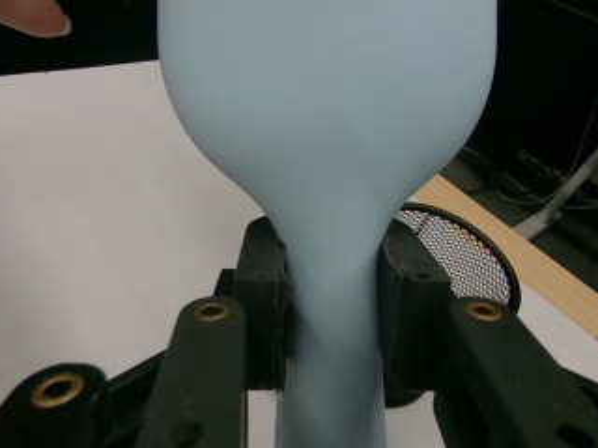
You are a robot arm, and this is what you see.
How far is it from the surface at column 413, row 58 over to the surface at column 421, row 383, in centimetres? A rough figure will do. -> 6 cm
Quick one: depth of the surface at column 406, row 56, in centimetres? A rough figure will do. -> 8 cm
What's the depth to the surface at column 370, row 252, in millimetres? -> 90 mm
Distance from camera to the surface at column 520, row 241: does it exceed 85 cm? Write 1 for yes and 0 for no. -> 0
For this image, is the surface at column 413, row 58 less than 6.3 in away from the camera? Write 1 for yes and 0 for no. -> 1
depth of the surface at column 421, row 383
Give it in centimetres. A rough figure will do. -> 8 cm
